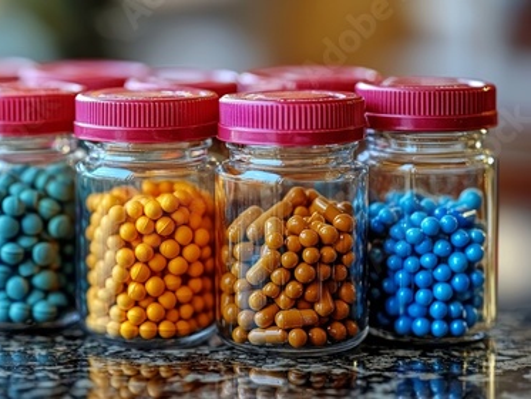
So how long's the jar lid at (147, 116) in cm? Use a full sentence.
Measured along its longest side, the jar lid at (147, 116) is about 4.8 centimetres.
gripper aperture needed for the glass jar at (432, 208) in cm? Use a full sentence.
The real-world width of the glass jar at (432, 208) is close to 4.4 centimetres.
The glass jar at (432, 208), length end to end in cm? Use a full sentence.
In real life, the glass jar at (432, 208) is about 9.3 centimetres long.
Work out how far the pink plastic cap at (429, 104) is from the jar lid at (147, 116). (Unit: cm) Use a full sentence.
A string stretched from the pink plastic cap at (429, 104) to the jar lid at (147, 116) would measure 9.7 centimetres.
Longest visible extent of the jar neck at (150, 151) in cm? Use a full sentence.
In real life, the jar neck at (150, 151) is about 4.2 centimetres long.
